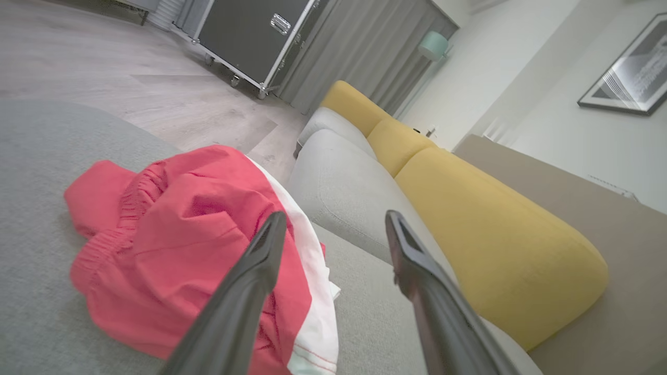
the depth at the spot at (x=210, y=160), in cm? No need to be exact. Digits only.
21
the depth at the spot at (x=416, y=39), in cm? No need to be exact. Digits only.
317
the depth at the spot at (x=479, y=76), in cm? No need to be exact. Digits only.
208
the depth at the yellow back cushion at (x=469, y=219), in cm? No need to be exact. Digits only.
96
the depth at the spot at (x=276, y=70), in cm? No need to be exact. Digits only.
232
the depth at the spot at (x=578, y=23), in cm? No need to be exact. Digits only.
153
